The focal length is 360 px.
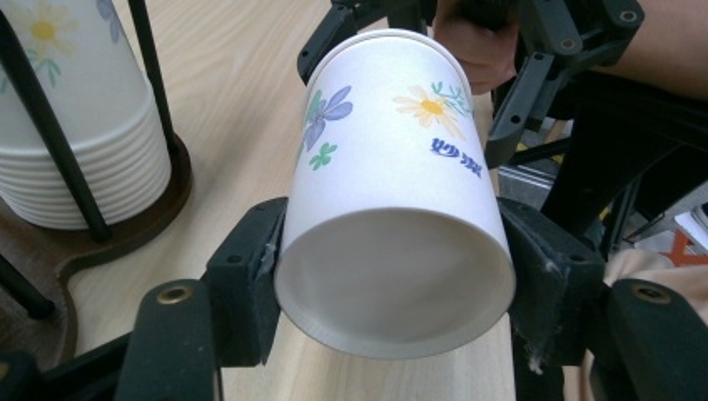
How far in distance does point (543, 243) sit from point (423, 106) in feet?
0.129

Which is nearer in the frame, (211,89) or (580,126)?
(211,89)

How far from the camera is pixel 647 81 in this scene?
30.5 centimetres

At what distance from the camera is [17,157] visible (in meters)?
0.132

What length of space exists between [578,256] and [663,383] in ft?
0.078

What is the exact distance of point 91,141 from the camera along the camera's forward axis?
0.462 feet

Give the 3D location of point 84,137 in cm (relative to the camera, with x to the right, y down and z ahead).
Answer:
(-10.4, -2.4, 13.8)

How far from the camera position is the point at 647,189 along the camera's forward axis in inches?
47.76

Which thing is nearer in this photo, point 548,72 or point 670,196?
point 548,72

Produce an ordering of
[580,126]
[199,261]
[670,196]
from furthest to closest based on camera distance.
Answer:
[670,196], [580,126], [199,261]

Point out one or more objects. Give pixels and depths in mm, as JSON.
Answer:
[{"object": "cup", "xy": [398, 192], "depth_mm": 66}]

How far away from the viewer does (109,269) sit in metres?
0.174

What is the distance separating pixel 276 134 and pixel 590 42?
0.635 ft

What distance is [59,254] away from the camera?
162 mm

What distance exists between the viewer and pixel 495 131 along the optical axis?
119mm

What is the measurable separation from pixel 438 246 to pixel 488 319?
24 mm

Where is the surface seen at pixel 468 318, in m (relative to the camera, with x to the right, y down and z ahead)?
(0.025, 0.026, 0.080)

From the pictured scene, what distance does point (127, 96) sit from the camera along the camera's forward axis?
148 mm
